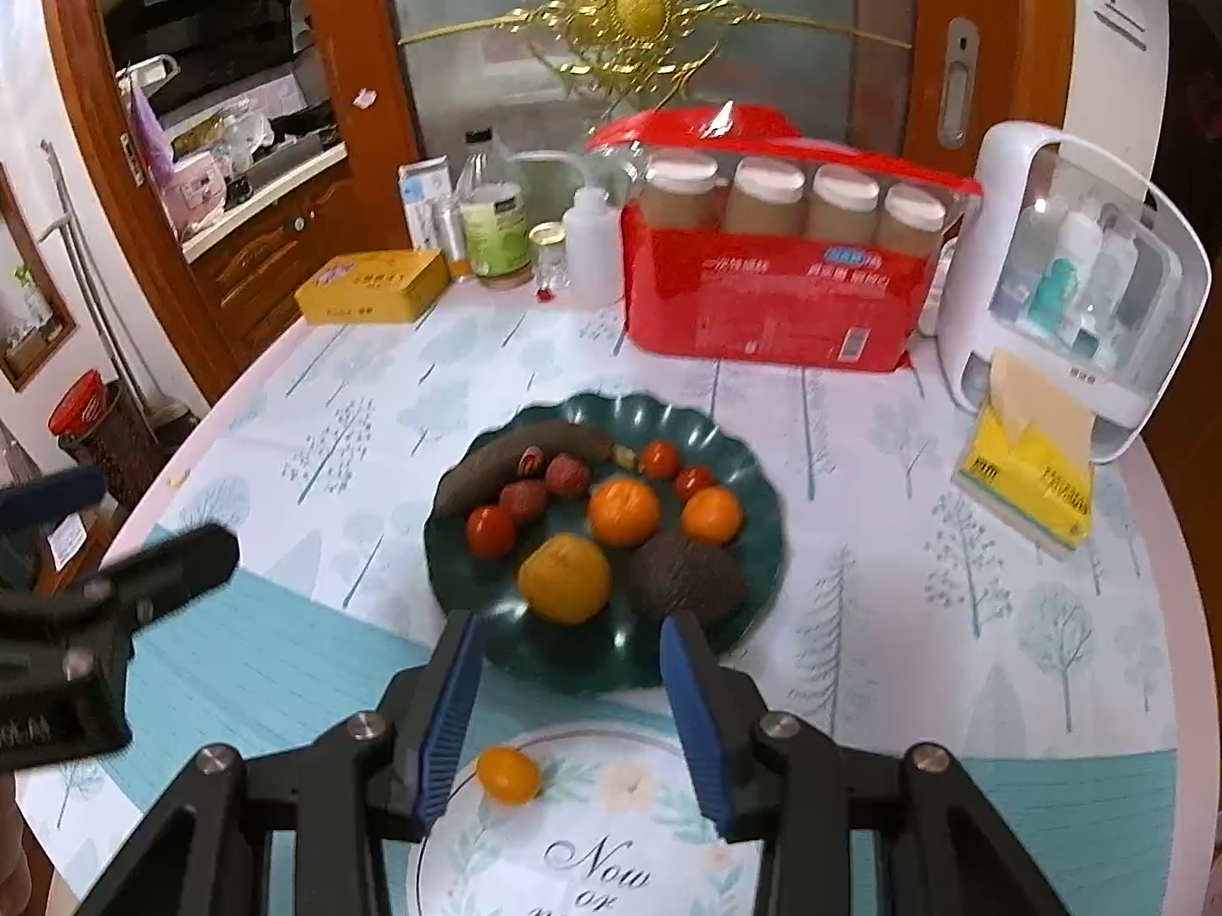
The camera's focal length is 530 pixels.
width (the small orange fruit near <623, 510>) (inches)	1.9
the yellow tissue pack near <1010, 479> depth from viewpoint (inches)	12.3
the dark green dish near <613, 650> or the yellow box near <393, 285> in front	dark green dish
